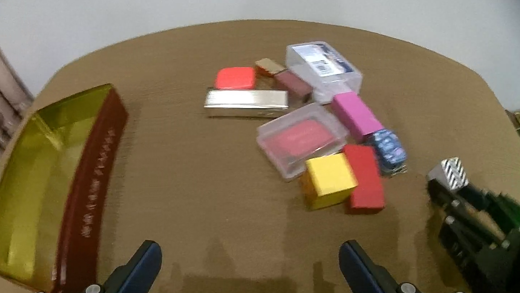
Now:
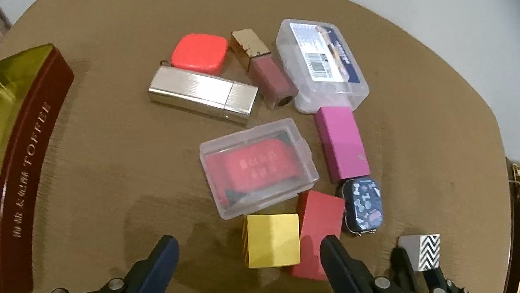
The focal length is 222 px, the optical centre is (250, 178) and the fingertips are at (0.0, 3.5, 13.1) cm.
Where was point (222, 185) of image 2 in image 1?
[280, 156]
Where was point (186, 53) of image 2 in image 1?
[225, 80]
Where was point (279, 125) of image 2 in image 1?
[308, 110]
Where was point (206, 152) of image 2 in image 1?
[262, 136]
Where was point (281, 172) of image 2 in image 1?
[320, 138]
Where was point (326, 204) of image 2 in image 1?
[360, 152]
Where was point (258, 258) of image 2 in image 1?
[326, 187]
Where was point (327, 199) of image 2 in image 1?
[360, 148]
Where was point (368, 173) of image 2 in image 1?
[382, 127]
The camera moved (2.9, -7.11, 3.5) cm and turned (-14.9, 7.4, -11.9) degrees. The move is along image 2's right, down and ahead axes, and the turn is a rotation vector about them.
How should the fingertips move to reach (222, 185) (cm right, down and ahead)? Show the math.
Match in image 1: (280, 156)
Lens distortion: small
Corrected for the turn = (280, 156) rotated by (14.9, -7.4, 11.9) degrees = (262, 100)
Shift in y = 100 - 185 = -85 px
Pixels from centre = 100 - 178 = -78 px
Depth = (focal length × move down - pixels from centre × move ahead) / shift = (222 × (-7.11) - (-78) × 3.5) / (-85) = (-1578.42 - (-273)) / (-85) = -1305.42 / (-85) = 15.4 cm
Right of the camera = (x - centre x) × depth / focal length = (222 - 250) × 15.4 / 222 = -1.9 cm
Down from the camera = (y - centre y) × depth / focal length = (185 - 178) × 15.4 / 222 = 0.5 cm
Offset = (right, down, depth) - fingertips = (-1.9, 0.5, 15.4) - (0.0, 3.5, 13.1) = (-1.9, -3.0, 2.3) cm
Between the fingers? no
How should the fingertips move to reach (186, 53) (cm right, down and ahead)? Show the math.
Match in image 1: (225, 80)
Lens distortion: too large to triangulate
Depth by eye ≈ 16.1 cm
Right of the camera ≈ -5.4 cm
Down from the camera ≈ -10.6 cm
Offset = (right, down, depth) - fingertips = (-5.4, -10.6, 16.1) - (0.0, 3.5, 13.1) = (-5.4, -14.1, 3.0) cm
Between the fingers? no
